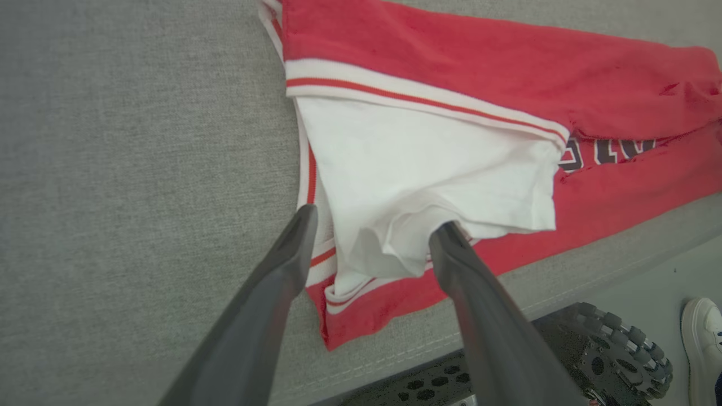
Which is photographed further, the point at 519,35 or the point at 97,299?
the point at 519,35

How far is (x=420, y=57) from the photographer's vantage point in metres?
0.16

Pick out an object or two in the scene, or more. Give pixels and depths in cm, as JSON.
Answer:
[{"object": "loose white sleeve", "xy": [422, 169], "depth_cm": 14.8}]

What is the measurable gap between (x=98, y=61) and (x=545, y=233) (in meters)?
0.27

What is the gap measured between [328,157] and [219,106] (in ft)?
0.21

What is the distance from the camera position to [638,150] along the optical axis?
0.690ft

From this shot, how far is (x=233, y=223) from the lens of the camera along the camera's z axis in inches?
5.33

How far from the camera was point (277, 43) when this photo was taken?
150mm

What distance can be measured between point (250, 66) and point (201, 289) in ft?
0.39

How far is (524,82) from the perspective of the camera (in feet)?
0.60

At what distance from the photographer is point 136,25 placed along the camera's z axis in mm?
137

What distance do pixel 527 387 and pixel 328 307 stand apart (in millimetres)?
94

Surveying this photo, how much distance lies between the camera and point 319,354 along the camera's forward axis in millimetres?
144

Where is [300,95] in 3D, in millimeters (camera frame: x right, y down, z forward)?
(-30, -49, 137)

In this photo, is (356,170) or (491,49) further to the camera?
(491,49)

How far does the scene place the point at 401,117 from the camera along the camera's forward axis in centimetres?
15.2

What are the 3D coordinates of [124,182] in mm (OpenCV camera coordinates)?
(-110, -5, 126)

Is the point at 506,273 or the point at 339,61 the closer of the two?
the point at 339,61
